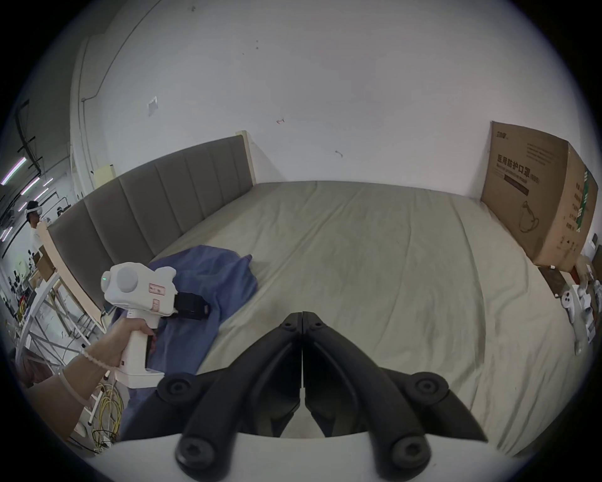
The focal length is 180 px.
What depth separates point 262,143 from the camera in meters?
1.007

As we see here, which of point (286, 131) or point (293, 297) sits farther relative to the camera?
point (286, 131)

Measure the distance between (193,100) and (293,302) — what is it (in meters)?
1.564

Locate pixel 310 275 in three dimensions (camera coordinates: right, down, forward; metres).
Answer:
(0.023, 0.078, 0.410)

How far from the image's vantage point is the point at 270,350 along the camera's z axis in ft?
0.223

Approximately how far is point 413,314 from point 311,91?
41.80 inches

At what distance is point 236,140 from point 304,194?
554 mm

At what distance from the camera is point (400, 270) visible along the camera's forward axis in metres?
0.380

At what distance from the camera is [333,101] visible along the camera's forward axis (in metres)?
0.740

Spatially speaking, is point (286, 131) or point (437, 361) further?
point (286, 131)

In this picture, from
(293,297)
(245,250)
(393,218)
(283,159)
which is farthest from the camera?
(283,159)

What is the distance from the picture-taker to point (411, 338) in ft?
0.804

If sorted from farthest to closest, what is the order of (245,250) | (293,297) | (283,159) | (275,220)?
1. (283,159)
2. (275,220)
3. (245,250)
4. (293,297)

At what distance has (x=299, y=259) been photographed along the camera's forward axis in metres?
0.459

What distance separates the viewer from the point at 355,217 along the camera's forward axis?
1.992ft

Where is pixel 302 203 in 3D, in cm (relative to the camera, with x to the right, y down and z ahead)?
(0.5, -16.6, 76.4)

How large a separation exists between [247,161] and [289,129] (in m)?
0.335

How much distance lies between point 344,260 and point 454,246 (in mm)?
359

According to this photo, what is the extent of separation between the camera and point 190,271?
0.441 metres

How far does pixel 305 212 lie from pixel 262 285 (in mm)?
365

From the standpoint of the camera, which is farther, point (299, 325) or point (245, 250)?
point (245, 250)

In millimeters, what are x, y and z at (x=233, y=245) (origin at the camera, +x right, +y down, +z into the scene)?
(-217, 13, 549)

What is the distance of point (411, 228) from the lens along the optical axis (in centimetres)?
51.5
